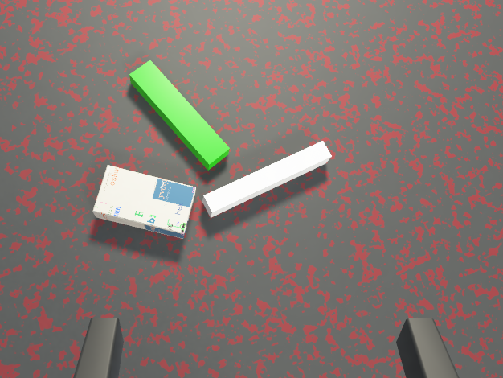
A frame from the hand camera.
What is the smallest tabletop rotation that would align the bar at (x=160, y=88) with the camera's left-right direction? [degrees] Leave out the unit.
48

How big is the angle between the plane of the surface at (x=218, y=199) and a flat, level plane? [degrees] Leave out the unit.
0

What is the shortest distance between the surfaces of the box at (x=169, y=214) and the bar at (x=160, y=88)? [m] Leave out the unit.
0.03

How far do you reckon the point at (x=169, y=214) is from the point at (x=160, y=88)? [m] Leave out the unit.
0.13

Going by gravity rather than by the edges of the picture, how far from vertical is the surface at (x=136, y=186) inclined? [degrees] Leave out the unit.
90

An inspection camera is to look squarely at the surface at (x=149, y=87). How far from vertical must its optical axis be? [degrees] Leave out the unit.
0

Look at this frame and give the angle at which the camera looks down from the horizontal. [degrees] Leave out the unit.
71

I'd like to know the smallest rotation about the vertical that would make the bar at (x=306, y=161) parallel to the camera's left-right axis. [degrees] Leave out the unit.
28

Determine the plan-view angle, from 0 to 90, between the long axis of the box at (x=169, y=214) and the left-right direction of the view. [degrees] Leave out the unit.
12

